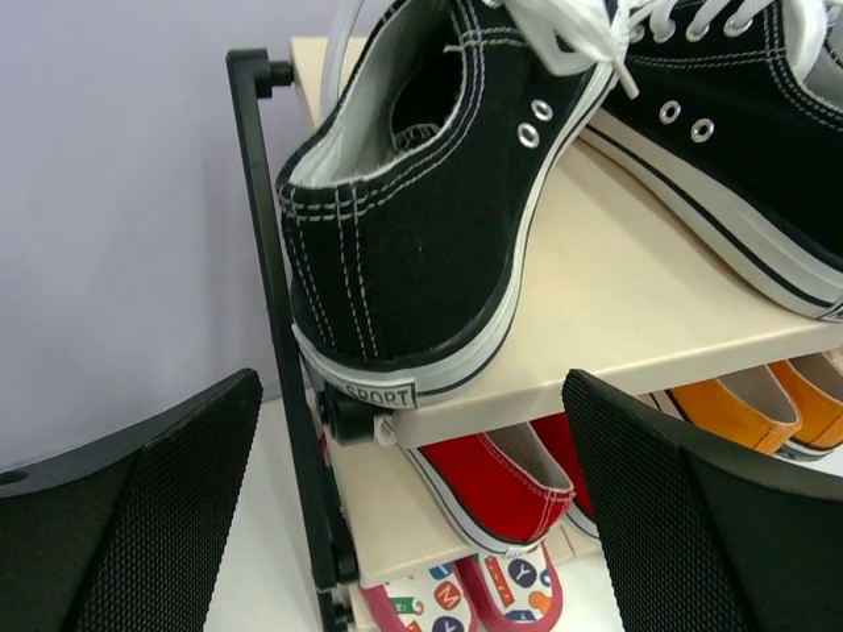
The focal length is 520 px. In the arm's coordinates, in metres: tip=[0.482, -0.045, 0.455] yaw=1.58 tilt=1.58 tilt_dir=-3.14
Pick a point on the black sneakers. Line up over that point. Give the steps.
Black sneakers: pixel (395, 249)
Where the gripper would land: (411, 382)
Gap right in the image ≈ -0.008 m
Gap up in the image ≈ 0.004 m
Image right, in the arm's axes = (cos(yaw), sin(yaw)) = (cos(1.58), sin(1.58)) = (-0.009, 1.000)
Image up, in the arm's axes = (-sin(yaw), cos(yaw)) = (-1.000, -0.009)
Move = gap right · image right + gap up · image up = -0.008 · (-0.009, 1.000) + 0.004 · (-1.000, -0.009) = (-0.004, -0.008) m
Target = tip + move = (0.482, -0.045) + (-0.004, -0.008) = (0.478, -0.053) m
Length of the move = √((-0.004)² + (-0.008)²) = 0.009 m
Lined up already (within 0.02 m)? 0.009 < 0.02, so yes
